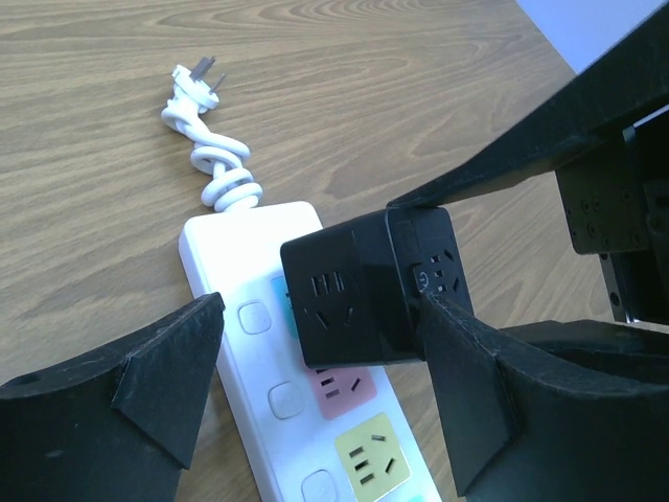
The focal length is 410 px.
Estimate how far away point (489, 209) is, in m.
0.373
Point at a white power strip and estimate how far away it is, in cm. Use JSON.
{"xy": [328, 438], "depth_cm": 19.2}
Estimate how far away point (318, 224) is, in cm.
24.6
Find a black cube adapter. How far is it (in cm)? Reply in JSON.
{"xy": [359, 274], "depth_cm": 16.3}
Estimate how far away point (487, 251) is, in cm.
34.7
